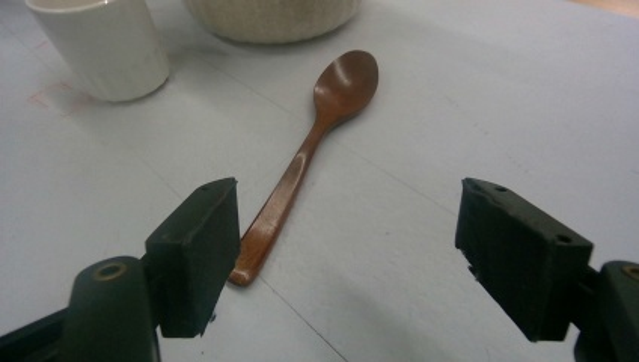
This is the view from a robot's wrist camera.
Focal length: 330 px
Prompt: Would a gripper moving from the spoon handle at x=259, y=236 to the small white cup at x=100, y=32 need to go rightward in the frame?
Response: no

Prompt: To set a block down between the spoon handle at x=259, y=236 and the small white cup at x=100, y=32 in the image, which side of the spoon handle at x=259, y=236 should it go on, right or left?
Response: left

